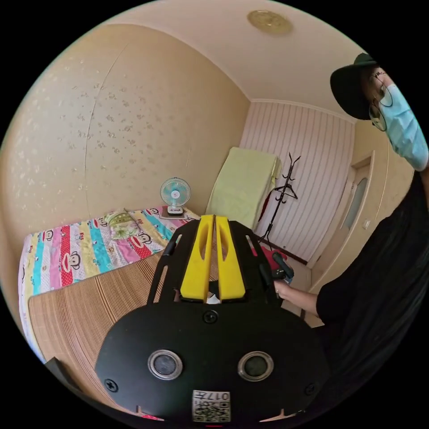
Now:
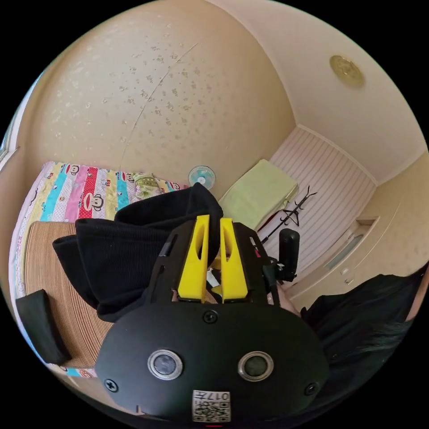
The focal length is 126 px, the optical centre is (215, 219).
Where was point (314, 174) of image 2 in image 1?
[290, 139]
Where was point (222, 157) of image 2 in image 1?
[188, 162]
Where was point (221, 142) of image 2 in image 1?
[181, 148]
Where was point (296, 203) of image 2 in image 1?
[285, 176]
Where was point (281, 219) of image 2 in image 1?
[277, 199]
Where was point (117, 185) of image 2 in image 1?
[91, 234]
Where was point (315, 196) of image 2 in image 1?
[300, 161]
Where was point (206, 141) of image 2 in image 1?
[164, 153]
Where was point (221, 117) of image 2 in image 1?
[169, 122]
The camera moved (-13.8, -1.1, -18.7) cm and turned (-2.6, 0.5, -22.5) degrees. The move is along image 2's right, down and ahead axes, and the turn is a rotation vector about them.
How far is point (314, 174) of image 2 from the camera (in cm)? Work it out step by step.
In image 1: (290, 139)
Lens distortion: too large to triangulate
Estimated depth ~ 183.0 cm
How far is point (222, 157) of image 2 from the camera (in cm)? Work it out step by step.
In image 1: (188, 162)
Lens distortion: too large to triangulate
Estimated depth ~ 176.5 cm
